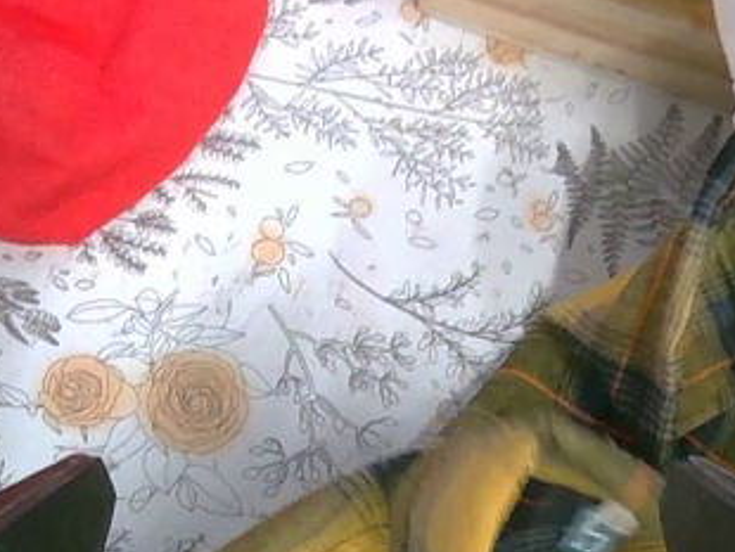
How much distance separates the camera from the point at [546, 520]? about 256 mm
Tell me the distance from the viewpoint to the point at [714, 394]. about 296 mm
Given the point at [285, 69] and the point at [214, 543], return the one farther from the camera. the point at [285, 69]
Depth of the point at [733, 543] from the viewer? about 116 mm
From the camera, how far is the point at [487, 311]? about 374 mm
